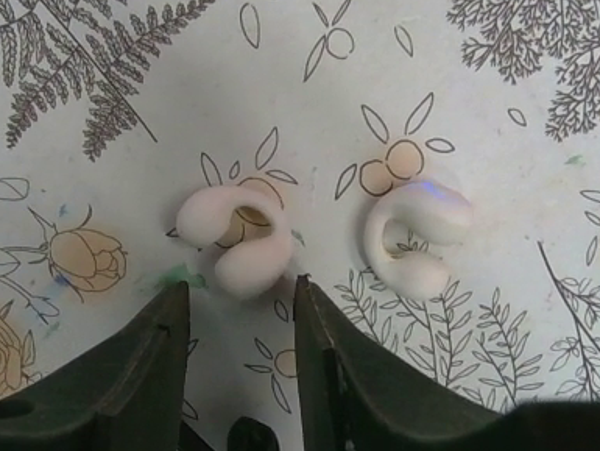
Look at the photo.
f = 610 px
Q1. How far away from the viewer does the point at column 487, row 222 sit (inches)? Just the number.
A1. 6

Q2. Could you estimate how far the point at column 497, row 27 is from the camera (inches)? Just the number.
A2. 6

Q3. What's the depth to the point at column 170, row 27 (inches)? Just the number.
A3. 5

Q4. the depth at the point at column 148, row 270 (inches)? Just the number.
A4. 6

